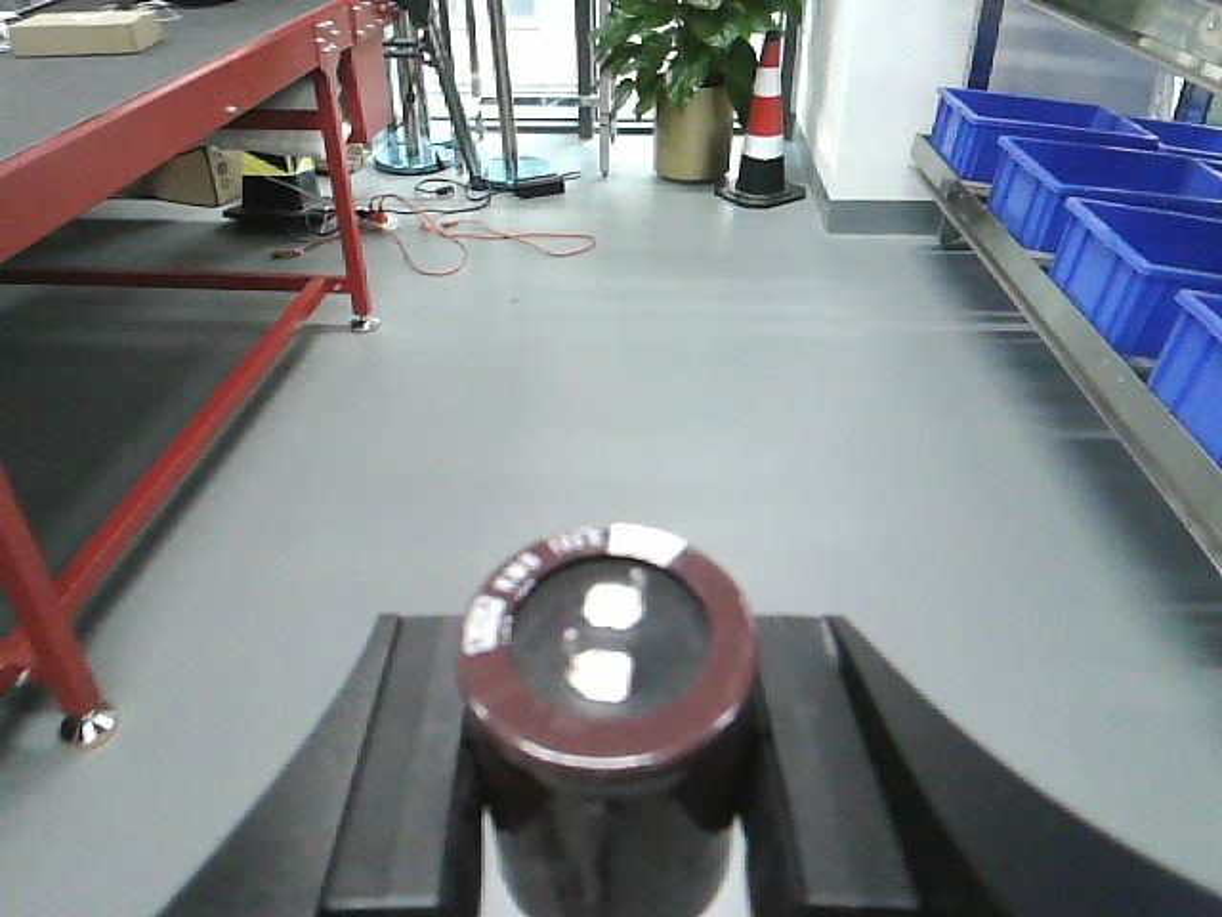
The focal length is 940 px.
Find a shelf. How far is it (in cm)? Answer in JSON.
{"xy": [1070, 316], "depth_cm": 174.9}
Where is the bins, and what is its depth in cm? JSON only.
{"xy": [1127, 251], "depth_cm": 159.2}
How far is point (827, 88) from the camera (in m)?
3.07
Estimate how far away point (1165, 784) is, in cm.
131.6
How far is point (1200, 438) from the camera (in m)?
1.36
